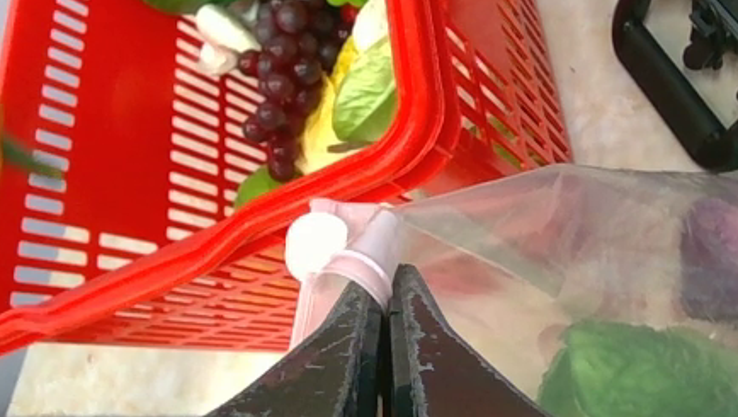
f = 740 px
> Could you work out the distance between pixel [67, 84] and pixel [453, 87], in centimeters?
roughly 34.1 centimeters
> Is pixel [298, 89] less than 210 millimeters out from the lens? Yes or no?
No.
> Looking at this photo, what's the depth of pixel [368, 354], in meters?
It's roughly 0.100 meters from the lens.
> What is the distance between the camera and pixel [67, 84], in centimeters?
Around 49.9 centimeters.
